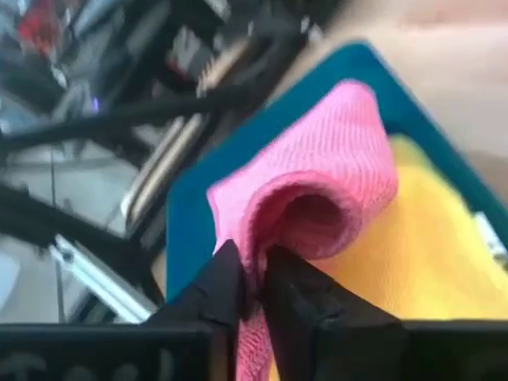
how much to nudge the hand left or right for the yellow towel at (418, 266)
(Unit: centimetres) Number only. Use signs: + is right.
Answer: +6.7
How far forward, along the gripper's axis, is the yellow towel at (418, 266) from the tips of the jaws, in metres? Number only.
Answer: 0.018
